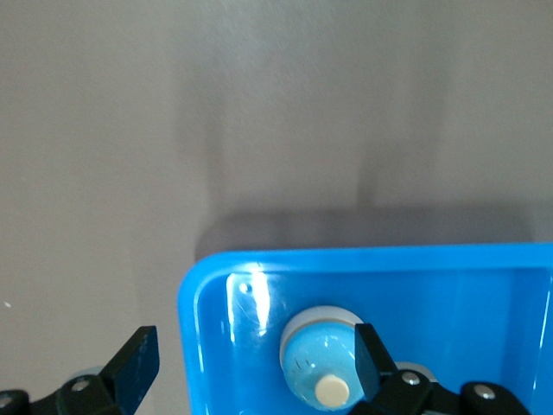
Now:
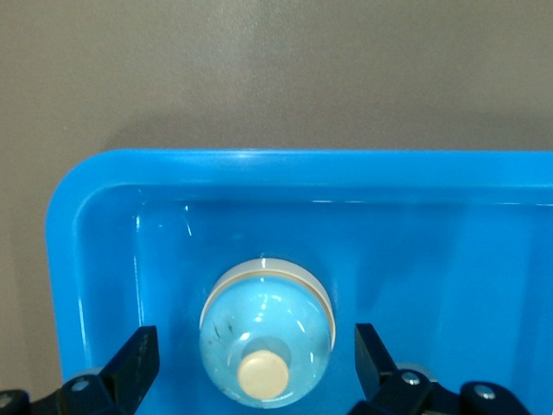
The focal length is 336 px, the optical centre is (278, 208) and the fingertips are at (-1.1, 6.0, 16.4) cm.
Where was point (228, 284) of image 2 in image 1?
[299, 329]
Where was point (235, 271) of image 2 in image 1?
[301, 317]
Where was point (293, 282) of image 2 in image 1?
[343, 325]
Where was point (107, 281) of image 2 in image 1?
[214, 330]
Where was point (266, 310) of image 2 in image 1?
[328, 347]
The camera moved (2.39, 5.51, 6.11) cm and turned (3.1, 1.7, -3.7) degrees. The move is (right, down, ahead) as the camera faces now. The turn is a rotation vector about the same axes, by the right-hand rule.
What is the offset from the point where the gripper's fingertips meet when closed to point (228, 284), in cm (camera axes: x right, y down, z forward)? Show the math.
Same point in image 1: (299, 329)
Lens distortion: small
Without the rotation = (299, 329) rotated by (-3.1, -1.7, 3.7) degrees = (281, 351)
Disparity in y = 351 - 284 = 67 px
Pixels from centre = 351 - 208 = 143 px
Depth = (focal length · move down - pixels from centre · move ahead) / disparity = (336 · 5.51 - 143 · 6.11) / 67 = (1851.36 - 873.73) / 67 = 977.63 / 67 = 14.6 cm
Right of the camera = (x - centre x) · depth / focal length = (228 - 278) · 14.6 / 336 = -2.2 cm
Down from the camera = (y - centre y) · depth / focal length = (284 - 208) · 14.6 / 336 = 3.3 cm
From the fingertips = (right, down, depth) - fingertips = (-2.2, 3.3, 14.6) - (-1.1, 6.0, 16.4) = (-1.1, -2.7, -1.8) cm
Between the fingers? no
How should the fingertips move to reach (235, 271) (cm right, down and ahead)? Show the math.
Same point in image 1: (301, 317)
Lens distortion: small
Without the rotation = (301, 317) rotated by (-3.1, -1.7, 3.7) degrees = (284, 338)
Disparity in y = 338 - 271 = 67 px
Pixels from centre = 338 - 208 = 130 px
Depth = (focal length · move down - pixels from centre · move ahead) / disparity = (336 · 5.51 - 130 · 6.11) / 67 = (1851.36 - 794.3) / 67 = 1057.06 / 67 = 15.8 cm
Right of the camera = (x - centre x) · depth / focal length = (235 - 278) · 15.8 / 336 = -2.0 cm
Down from the camera = (y - centre y) · depth / focal length = (271 - 208) · 15.8 / 336 = 3.0 cm
From the fingertips = (right, down, depth) - fingertips = (-2.0, 3.0, 15.8) - (-1.1, 6.0, 16.4) = (-0.9, -3.0, -0.6) cm
Between the fingers? no
